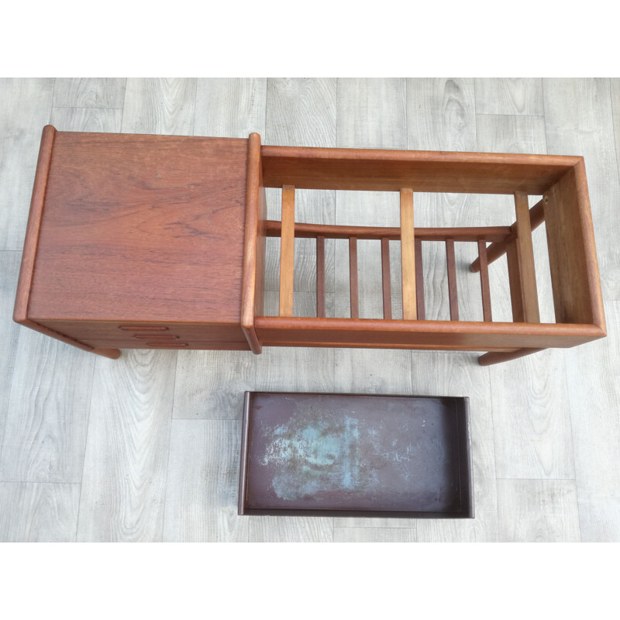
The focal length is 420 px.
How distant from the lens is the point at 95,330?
97 centimetres

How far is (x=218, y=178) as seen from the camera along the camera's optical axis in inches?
36.0

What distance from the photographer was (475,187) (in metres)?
1.04

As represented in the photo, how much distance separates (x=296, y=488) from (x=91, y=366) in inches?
30.6

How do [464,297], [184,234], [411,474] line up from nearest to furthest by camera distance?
[184,234], [411,474], [464,297]

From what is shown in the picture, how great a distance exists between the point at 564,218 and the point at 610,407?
0.80 m

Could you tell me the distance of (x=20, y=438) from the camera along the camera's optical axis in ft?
4.38

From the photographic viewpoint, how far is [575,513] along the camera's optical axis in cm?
134

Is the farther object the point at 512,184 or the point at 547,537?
the point at 547,537

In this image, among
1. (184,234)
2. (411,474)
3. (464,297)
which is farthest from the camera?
(464,297)

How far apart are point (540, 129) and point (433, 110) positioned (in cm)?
42

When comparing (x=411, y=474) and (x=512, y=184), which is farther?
(x=411, y=474)

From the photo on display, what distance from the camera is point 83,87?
5.20 feet

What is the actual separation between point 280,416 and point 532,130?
1424 millimetres

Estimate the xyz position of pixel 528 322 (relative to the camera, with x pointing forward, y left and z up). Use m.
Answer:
(1.01, -0.53, -0.03)

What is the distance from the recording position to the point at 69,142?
919 millimetres

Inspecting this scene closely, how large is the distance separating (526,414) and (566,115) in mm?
1156

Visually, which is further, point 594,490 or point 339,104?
point 339,104

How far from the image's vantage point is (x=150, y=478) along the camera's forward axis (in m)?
1.32

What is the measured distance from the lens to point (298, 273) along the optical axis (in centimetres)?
147

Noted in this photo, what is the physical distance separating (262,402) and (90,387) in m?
0.58

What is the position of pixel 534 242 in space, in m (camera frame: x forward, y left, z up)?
(1.53, -0.81, 0.24)

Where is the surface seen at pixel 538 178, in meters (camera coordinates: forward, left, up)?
(0.99, -0.54, 0.31)
